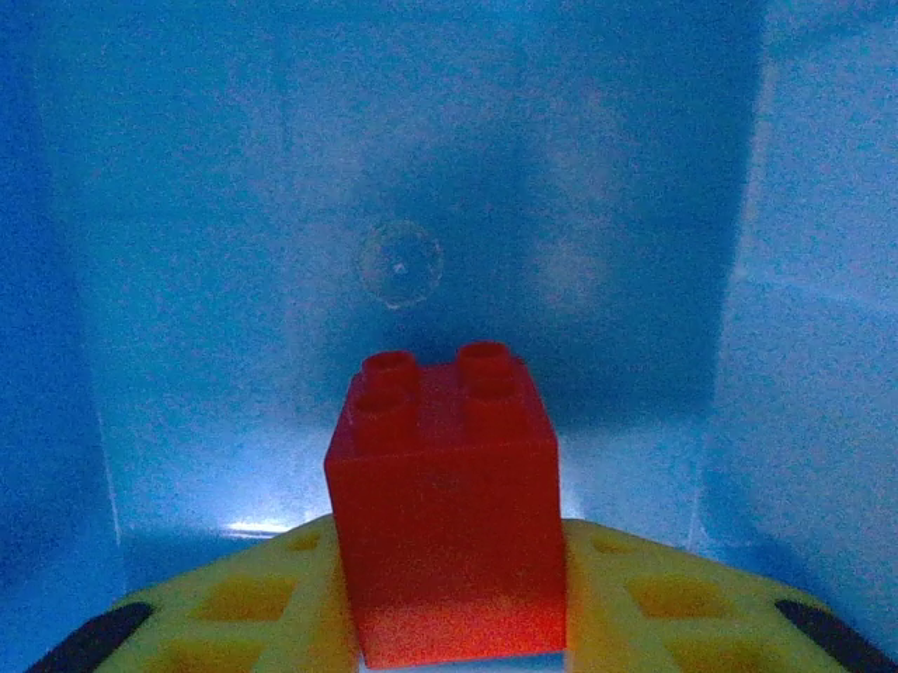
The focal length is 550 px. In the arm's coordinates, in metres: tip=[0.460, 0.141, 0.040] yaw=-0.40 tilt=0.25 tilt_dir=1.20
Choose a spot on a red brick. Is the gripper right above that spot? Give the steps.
Red brick: at (446, 505)
Going straight down, the gripper lands at: (459, 546)
Gap right in the image ≈ -0.002 m
Gap up in the image ≈ 0.014 m
Image right, in the arm's axes = (cos(yaw), sin(yaw)) = (cos(-0.40), sin(-0.40)) = (0.921, -0.389)
Image up, in the arm's axes = (-sin(yaw), cos(yaw)) = (0.389, 0.921)
Move = gap right * image right + gap up * image up = -0.002 * (0.921, -0.389) + 0.014 * (0.389, 0.921) = (0.004, 0.014) m
Goal = tip + move = (0.460, 0.141) + (0.004, 0.014) = (0.464, 0.155) m
Distance to move = sqrt(0.004^2 + 0.014^2) = 0.015 m
Lined up (within 0.02 m)? 0.015 < 0.02, so yes
